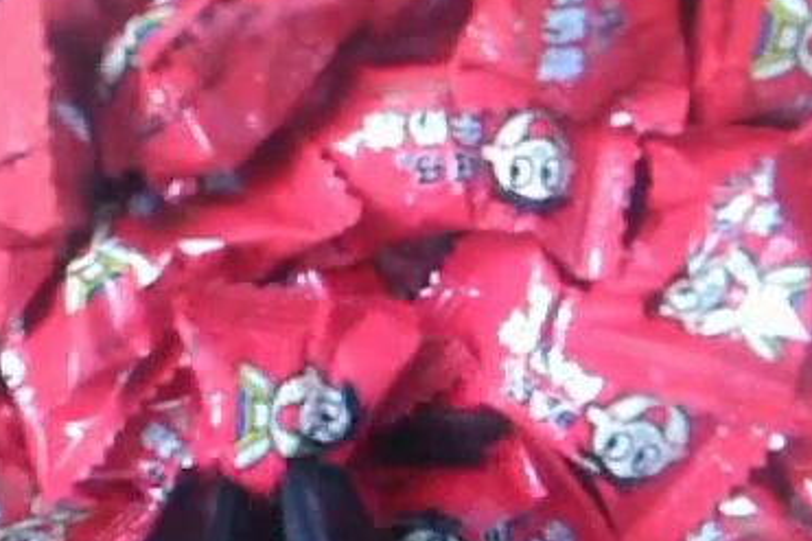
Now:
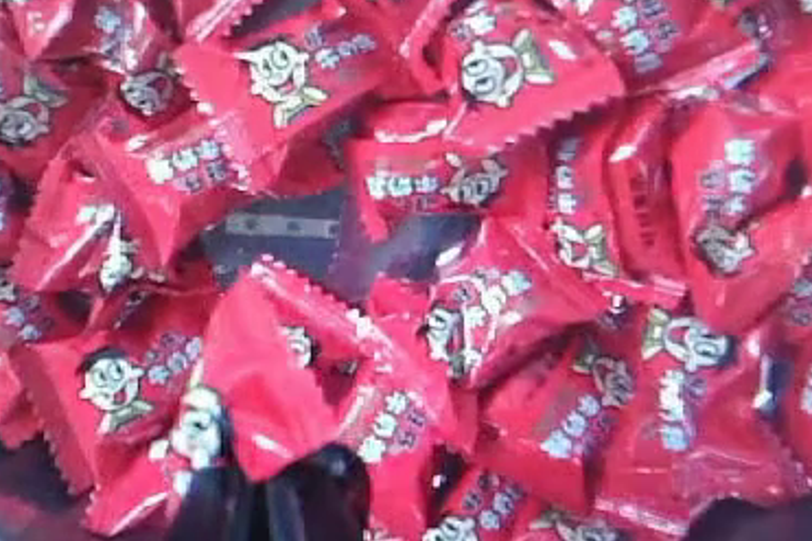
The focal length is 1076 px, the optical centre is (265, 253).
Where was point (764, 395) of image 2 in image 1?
out of view
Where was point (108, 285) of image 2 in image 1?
out of view
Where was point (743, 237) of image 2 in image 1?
out of view
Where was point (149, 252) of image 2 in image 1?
out of view
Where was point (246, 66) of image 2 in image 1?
out of view
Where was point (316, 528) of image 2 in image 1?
on the gripper
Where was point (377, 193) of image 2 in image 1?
out of view
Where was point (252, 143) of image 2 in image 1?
out of view
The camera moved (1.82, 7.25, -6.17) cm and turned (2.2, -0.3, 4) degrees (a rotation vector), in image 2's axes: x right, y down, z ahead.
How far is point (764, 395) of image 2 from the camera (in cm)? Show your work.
Same point in image 1: out of view, so can't triangulate
Depth ≈ 19.1 cm
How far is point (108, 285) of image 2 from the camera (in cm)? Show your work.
Same point in image 1: out of view, so can't triangulate
Depth ≈ 20.4 cm
